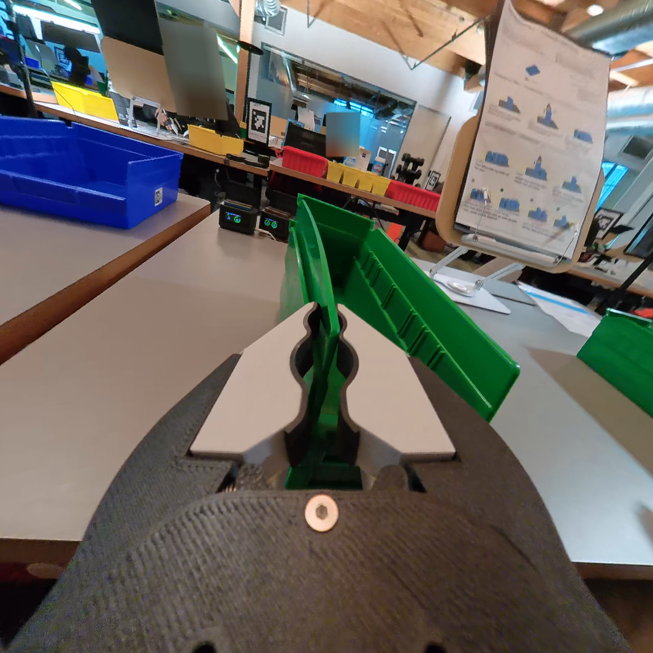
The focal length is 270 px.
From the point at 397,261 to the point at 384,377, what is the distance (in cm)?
21.4

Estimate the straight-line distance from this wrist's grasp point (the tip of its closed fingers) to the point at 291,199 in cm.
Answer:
58.2

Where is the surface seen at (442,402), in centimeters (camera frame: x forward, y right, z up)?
(7.7, 3.3, -2.1)

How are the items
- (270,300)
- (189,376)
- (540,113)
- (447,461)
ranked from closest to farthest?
(447,461)
(189,376)
(270,300)
(540,113)

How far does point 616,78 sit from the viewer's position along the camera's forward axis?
463.1 cm

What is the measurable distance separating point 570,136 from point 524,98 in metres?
0.122

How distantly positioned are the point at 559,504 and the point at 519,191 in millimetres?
539

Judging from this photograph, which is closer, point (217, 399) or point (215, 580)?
point (215, 580)

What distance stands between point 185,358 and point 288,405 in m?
0.229

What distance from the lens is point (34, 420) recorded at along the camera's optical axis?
0.185 meters

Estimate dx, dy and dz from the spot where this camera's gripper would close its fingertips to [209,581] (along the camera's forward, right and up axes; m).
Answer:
(-0.110, -0.018, -0.054)

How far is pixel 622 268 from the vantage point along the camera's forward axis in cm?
264.5

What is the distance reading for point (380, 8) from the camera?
191.24 inches

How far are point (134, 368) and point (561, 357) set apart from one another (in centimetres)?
68.1

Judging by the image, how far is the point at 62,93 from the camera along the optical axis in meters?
1.510

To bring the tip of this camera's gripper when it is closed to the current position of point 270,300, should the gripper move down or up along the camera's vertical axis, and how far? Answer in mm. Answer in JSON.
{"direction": "up", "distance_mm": 24}

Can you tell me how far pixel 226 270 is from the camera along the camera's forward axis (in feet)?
1.461

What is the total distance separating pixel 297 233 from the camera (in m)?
0.279

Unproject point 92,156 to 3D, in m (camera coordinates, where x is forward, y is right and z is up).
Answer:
(0.598, -0.510, 0.370)

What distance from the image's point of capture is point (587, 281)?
90.61 inches

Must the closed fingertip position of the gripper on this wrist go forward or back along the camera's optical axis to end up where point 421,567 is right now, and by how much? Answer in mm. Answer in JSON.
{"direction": "back", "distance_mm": 109}

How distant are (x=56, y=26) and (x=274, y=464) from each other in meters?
2.220

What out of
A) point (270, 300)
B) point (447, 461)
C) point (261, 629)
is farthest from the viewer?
point (270, 300)

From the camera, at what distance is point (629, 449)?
0.341m

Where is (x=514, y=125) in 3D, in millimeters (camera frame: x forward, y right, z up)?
(521, 357, 383)

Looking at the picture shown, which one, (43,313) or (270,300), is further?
(270,300)

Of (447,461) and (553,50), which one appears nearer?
(447,461)
